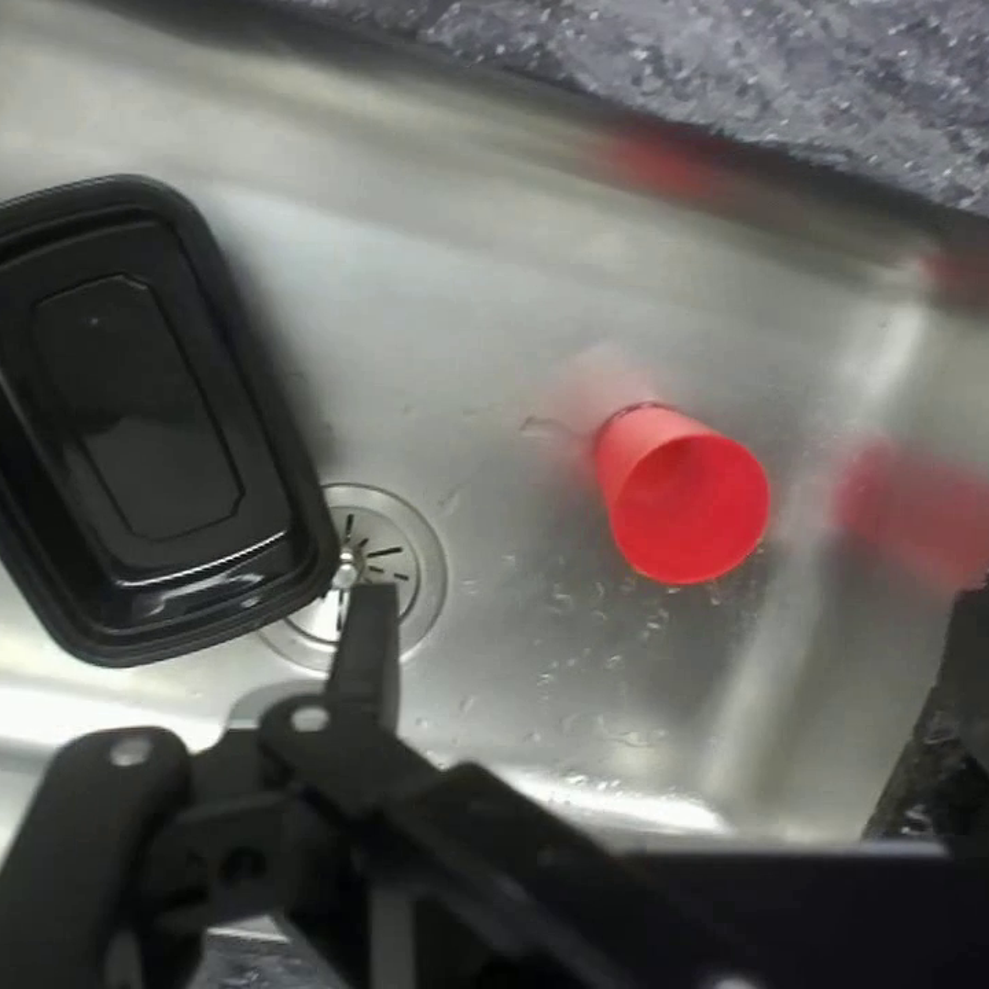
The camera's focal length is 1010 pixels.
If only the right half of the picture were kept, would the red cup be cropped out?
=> no
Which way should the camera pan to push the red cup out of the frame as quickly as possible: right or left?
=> left
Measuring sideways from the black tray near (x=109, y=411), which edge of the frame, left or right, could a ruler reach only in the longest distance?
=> right
